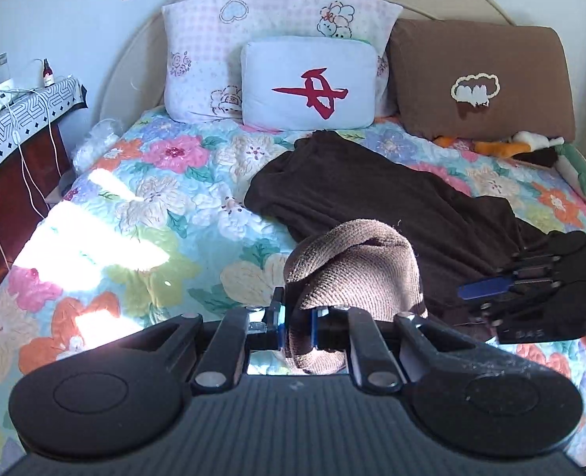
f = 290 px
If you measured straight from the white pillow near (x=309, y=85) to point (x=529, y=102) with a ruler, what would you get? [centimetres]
63.4 cm
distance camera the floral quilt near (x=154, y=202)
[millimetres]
446 mm
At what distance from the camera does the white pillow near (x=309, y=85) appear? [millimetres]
620 mm
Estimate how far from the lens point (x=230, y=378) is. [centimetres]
6.1 cm
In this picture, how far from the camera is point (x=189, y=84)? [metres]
0.659 m
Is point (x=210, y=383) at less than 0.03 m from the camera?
no
